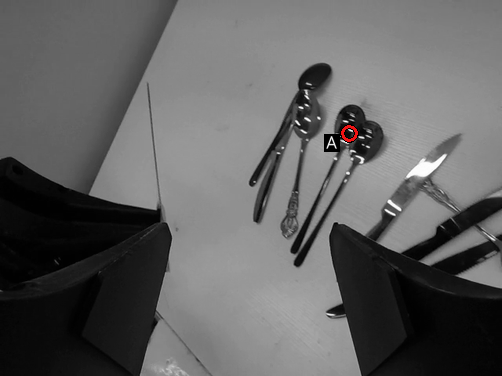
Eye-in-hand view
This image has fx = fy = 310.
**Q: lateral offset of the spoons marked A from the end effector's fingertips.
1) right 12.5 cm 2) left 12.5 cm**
1) right 12.5 cm

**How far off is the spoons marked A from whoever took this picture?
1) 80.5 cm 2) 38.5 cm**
2) 38.5 cm

